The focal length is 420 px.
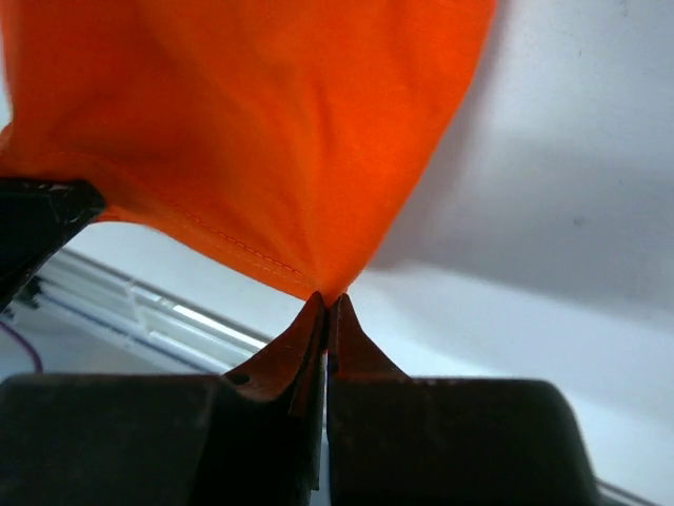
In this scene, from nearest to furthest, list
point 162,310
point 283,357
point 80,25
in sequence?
point 283,357 < point 80,25 < point 162,310

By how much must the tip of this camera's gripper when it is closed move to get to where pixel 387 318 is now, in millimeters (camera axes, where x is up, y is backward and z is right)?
(-13, -40, 24)

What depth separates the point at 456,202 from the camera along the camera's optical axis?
0.14m

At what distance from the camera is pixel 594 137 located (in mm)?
110

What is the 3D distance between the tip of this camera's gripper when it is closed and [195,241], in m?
0.06

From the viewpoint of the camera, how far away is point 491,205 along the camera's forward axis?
0.13 m

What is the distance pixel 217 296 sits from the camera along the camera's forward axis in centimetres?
23.3

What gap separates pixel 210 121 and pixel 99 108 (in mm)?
42

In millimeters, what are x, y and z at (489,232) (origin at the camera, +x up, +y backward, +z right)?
(6, -140, 49)

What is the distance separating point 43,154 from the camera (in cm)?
15.3

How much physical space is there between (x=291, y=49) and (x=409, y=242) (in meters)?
0.08

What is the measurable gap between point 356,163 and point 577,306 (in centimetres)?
9.3

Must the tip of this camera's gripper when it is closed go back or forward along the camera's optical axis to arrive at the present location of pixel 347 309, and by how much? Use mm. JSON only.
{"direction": "back", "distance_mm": 26}

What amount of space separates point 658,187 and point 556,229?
28mm

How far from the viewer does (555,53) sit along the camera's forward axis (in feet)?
0.33

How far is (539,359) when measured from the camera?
0.17m

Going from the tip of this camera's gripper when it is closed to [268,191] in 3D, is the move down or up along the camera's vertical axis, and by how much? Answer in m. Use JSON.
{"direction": "up", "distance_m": 0.040}

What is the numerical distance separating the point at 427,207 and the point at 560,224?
4.2 cm

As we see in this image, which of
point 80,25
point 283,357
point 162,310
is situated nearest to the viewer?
point 283,357

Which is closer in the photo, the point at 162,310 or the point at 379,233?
the point at 379,233

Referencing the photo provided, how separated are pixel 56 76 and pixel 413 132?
0.407 ft

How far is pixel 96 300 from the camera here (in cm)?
29.8

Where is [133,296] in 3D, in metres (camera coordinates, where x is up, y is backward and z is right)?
(-0.030, -0.271, -0.140)

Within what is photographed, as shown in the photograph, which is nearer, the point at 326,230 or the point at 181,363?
the point at 326,230

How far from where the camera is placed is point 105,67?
0.457ft

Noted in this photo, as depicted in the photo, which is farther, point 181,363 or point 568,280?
point 181,363

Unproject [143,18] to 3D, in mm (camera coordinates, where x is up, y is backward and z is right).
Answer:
(72, -128, -63)
